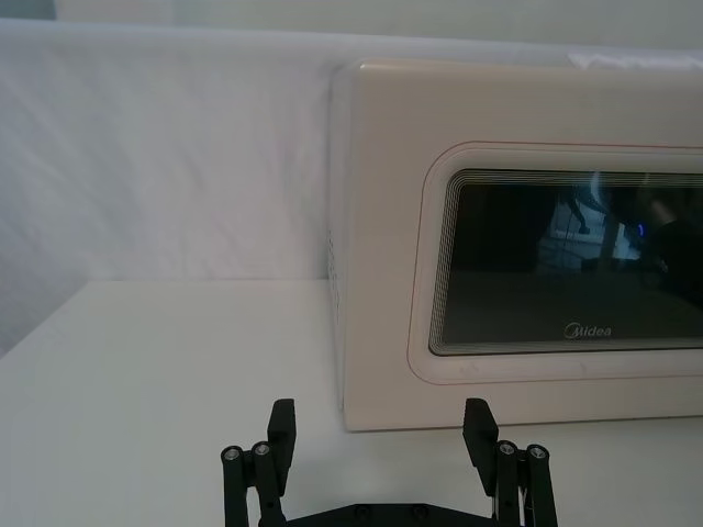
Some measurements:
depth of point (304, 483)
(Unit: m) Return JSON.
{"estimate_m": 0.276}

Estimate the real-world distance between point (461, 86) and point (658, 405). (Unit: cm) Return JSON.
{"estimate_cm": 28.4}

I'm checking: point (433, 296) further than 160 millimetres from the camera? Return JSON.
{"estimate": true}

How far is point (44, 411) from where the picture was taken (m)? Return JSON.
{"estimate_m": 0.319}

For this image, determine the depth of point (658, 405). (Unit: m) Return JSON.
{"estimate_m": 0.325}

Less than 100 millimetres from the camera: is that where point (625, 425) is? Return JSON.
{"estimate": false}

